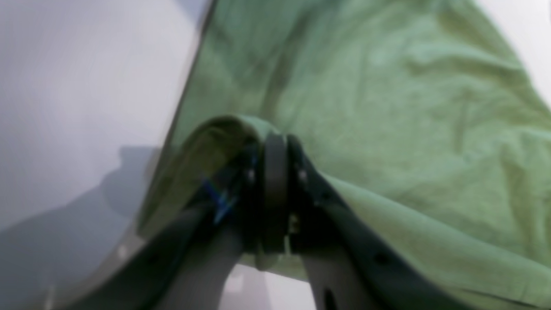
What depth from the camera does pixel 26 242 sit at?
13.8cm

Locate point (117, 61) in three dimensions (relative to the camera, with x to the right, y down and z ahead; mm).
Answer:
(-94, -55, 167)

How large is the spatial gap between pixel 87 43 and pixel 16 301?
0.14 meters

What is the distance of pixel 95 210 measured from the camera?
0.15m

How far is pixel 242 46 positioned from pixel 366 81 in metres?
0.11

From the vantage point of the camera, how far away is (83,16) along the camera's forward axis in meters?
0.16

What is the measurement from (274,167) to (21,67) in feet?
0.50

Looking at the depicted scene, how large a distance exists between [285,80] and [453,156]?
0.590ft

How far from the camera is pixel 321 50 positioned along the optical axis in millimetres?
228

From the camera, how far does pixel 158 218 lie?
0.525 ft

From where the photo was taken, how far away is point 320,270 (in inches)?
3.28

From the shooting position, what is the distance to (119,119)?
0.534 feet

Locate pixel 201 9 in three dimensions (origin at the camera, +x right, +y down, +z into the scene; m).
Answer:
(-0.050, -0.098, 0.192)

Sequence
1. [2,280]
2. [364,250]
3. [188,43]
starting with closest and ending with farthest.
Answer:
[364,250] < [2,280] < [188,43]

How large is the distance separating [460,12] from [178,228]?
35.8 centimetres

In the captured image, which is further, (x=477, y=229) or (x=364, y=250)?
(x=477, y=229)

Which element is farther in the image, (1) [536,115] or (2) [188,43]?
(1) [536,115]

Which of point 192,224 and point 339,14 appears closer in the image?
point 192,224

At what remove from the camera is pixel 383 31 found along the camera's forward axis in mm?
257

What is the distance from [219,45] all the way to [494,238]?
29.9 centimetres

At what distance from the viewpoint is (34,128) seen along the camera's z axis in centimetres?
14.6

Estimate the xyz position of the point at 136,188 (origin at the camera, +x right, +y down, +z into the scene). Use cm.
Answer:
(-8.2, 2.0, 16.2)

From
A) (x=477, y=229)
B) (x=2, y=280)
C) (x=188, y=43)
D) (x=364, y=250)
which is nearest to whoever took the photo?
(x=364, y=250)
